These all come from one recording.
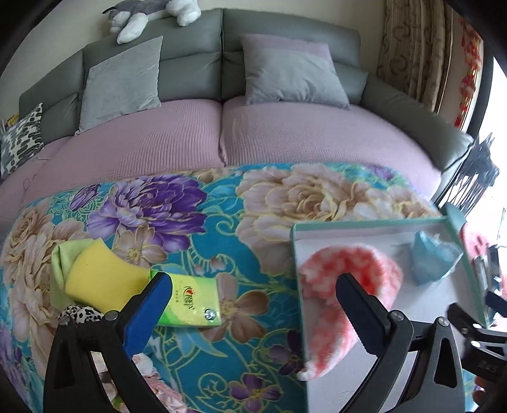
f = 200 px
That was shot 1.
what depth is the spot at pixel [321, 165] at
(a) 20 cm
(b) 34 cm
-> (b) 34 cm
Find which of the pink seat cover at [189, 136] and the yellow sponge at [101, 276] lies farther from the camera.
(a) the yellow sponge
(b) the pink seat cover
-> (b) the pink seat cover
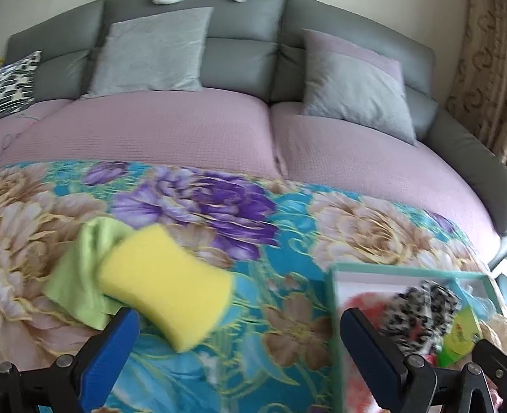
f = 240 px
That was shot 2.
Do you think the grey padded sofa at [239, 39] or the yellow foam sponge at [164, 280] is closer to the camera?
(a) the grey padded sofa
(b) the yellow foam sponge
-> (b) the yellow foam sponge
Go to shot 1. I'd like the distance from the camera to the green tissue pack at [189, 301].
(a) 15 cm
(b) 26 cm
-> (a) 15 cm
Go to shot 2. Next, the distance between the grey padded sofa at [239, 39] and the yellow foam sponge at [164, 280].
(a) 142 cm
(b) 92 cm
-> (b) 92 cm
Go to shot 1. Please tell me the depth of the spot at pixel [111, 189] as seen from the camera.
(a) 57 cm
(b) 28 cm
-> (b) 28 cm
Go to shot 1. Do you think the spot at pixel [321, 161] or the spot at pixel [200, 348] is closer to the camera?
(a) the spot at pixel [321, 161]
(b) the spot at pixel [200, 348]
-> (b) the spot at pixel [200, 348]
